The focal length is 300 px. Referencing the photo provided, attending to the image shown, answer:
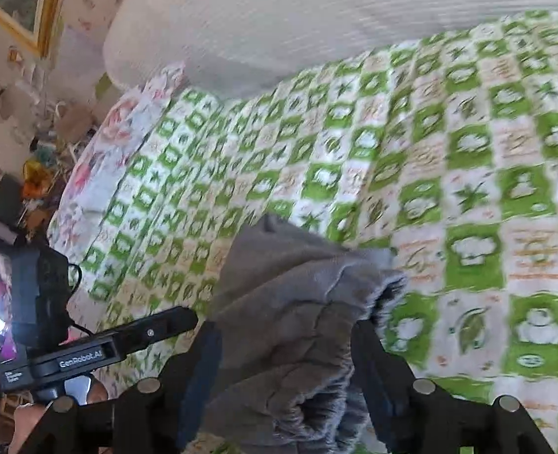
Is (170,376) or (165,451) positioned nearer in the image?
(165,451)

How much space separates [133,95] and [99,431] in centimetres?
60.1

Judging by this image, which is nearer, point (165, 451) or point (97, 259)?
point (165, 451)

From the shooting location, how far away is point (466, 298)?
14.3 cm

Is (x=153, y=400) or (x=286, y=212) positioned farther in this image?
(x=286, y=212)

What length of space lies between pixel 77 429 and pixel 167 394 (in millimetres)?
30

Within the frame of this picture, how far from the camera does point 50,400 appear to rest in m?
0.144

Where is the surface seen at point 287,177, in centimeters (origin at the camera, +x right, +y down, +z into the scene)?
(1.0, -5.6, 33.7)

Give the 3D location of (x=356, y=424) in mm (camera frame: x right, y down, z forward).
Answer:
(40, 100, 127)

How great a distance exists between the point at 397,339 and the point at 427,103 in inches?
8.89

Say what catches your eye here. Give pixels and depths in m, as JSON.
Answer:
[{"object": "gathered elastic waistband", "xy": [322, 400], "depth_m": 0.129}, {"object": "floral pillow", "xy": [116, 134], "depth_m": 0.491}]

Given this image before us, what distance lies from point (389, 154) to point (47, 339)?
1.083 feet

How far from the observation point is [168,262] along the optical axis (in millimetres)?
429

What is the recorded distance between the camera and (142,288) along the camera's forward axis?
0.435m

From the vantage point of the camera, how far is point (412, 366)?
0.461 feet

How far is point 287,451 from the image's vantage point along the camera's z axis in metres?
0.127

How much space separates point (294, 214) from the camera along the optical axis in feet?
0.998

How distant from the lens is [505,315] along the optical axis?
0.391ft
